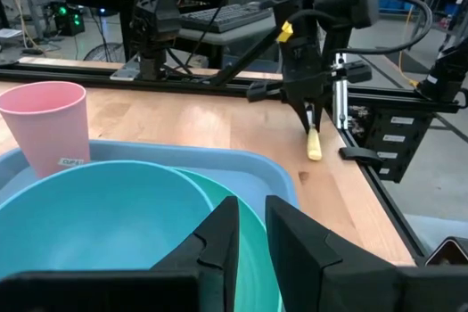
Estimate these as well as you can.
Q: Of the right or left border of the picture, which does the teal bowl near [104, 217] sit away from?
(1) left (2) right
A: (2)
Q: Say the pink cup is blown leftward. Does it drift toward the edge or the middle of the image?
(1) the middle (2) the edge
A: (2)
